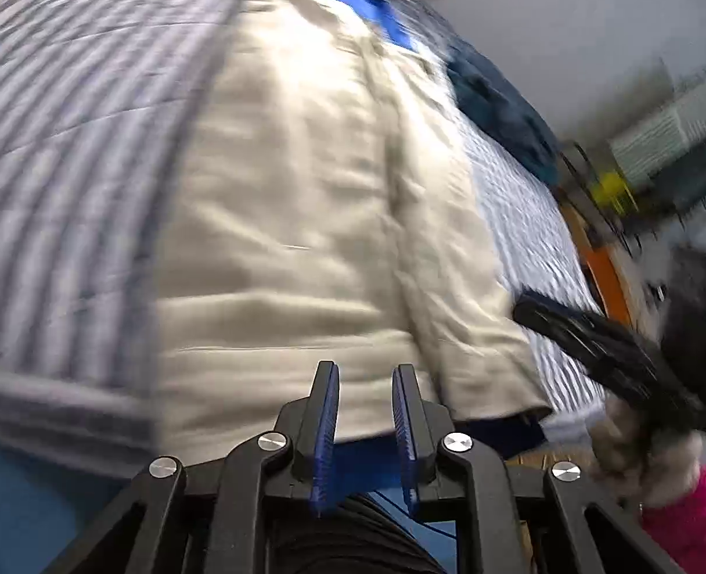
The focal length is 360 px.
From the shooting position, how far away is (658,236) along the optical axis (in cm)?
246.4

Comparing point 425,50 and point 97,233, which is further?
point 425,50

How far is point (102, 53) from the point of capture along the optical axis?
0.175 metres

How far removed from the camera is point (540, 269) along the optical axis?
46.0 centimetres

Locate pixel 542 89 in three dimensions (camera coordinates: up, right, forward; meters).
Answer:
(1.307, 1.240, 1.822)

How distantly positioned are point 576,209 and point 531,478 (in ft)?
8.488

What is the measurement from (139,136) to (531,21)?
2.192m

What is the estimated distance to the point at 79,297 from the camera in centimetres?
13.2

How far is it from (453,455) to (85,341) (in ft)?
0.513

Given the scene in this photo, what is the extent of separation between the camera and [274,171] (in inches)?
7.42

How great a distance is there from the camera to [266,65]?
0.211 metres

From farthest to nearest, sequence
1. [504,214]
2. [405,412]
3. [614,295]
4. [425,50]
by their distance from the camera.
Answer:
[614,295] > [425,50] > [504,214] > [405,412]

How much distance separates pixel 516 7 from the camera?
1.340 m

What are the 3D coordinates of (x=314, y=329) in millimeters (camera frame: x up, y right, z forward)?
(-20, -18, 167)

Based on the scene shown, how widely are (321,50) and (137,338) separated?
0.967 ft

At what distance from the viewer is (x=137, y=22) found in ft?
0.679
